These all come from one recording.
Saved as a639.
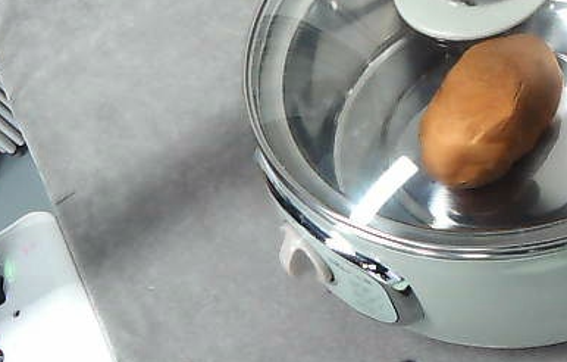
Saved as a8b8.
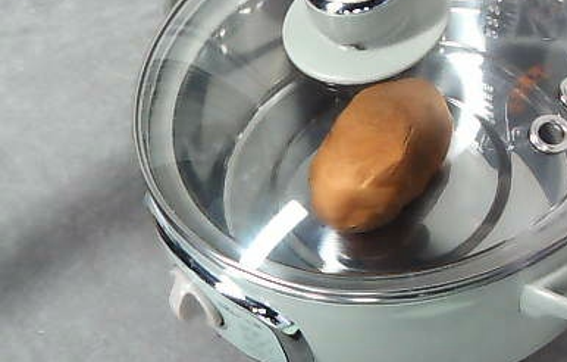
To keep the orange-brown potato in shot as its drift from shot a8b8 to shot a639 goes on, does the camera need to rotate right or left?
right

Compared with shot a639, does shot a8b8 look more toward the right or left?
right

